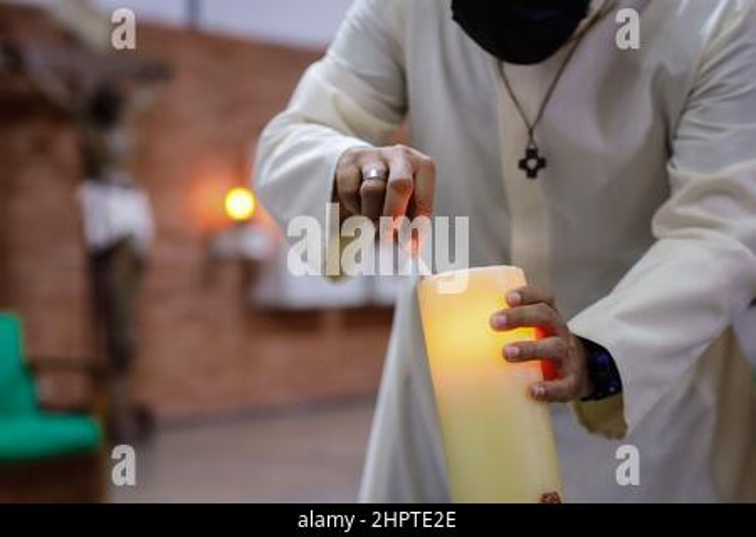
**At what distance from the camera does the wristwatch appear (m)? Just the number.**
1.49

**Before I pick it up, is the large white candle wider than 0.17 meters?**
No.

